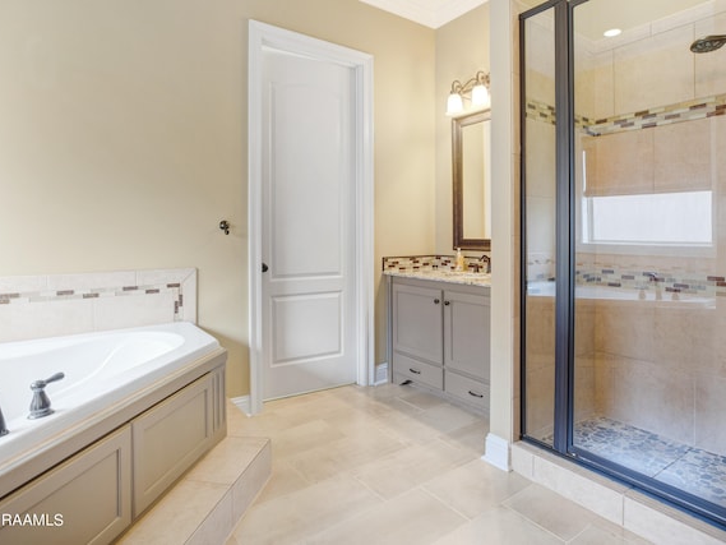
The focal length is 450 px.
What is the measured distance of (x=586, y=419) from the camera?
219 centimetres

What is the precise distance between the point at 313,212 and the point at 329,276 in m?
0.48

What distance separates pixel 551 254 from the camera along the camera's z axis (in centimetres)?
212

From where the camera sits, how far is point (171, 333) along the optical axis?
2314 millimetres

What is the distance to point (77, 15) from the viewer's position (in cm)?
228

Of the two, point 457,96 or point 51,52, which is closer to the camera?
point 51,52

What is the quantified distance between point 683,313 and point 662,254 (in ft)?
1.02

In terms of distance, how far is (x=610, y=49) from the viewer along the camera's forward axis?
90.9 inches

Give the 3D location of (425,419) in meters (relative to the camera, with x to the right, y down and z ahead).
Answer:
(0.39, 0.91, 2.81)

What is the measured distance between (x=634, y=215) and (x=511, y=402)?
1220mm

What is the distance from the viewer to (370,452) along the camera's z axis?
93.5 inches

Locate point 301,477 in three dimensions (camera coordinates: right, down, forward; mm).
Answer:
(-289, 966, 2116)

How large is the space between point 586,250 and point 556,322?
1.35 ft

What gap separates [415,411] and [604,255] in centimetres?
146

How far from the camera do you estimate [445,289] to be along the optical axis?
296 centimetres

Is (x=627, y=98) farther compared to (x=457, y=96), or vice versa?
(x=457, y=96)

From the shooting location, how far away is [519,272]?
2205mm

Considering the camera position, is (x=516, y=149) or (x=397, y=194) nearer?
(x=516, y=149)

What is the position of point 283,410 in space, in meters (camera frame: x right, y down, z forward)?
(-0.52, 0.90, 2.95)

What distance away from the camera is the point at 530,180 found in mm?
2174

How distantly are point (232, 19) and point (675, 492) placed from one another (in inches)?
128
